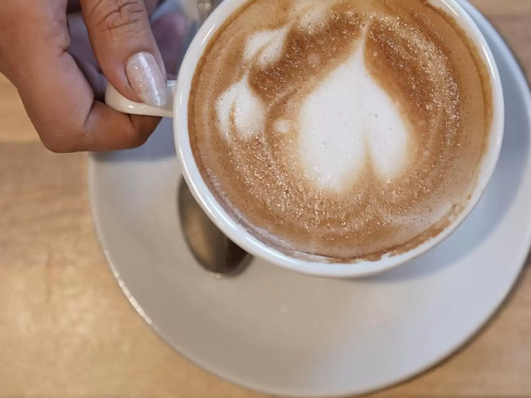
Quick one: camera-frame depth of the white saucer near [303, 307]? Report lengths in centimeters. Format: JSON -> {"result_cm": 32.3}
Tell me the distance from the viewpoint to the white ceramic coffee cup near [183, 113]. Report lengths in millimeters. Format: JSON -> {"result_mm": 300}
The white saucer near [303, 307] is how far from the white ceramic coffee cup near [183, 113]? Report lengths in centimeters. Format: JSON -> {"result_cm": 7.8}
